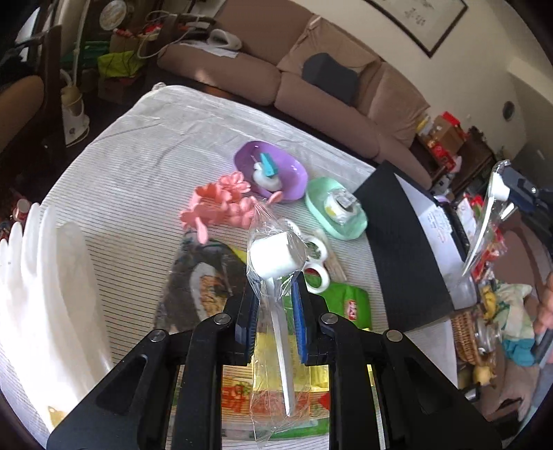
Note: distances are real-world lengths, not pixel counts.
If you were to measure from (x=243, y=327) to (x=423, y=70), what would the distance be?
2.23 metres

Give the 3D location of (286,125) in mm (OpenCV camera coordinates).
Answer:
(29, -240, 483)

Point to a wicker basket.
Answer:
(470,336)

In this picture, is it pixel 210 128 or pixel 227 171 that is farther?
pixel 210 128

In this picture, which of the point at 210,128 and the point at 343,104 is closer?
the point at 210,128

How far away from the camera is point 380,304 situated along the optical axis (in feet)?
1.02

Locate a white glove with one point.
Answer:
[45,287]

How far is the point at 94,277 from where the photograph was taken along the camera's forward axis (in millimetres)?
135

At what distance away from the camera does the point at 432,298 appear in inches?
9.21

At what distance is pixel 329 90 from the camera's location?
3.518 ft

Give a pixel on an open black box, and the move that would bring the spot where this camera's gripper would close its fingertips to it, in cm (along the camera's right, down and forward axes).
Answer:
(408, 242), offset (22.1, -0.3, 17.3)

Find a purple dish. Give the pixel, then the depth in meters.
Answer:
(292,178), 0.378 meters

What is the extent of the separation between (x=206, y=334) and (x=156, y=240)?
0.18 metres

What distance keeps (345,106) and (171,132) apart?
1123 millimetres

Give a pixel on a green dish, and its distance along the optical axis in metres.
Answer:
(348, 231), 0.360 metres

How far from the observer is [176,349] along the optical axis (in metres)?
0.07

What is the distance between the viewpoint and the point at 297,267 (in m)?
0.10

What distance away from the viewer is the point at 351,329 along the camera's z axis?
0.231 feet

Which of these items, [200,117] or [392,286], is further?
[200,117]

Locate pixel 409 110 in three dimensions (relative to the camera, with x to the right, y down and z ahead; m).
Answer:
(1.064, -0.896, 1.268)

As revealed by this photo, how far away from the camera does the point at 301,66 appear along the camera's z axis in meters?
1.04

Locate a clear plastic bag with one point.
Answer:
(273, 256)

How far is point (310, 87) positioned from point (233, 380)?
4.030ft
